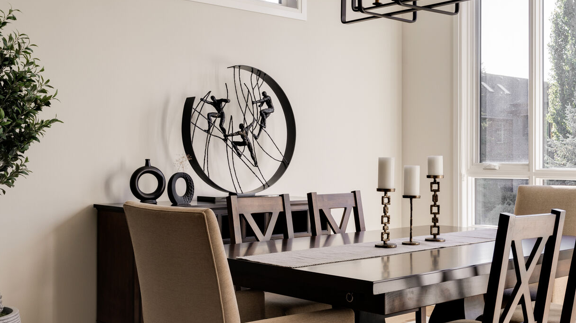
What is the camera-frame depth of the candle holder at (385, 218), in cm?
270.7
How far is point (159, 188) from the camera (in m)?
3.580
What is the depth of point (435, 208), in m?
2.918
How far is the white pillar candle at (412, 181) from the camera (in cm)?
266.8
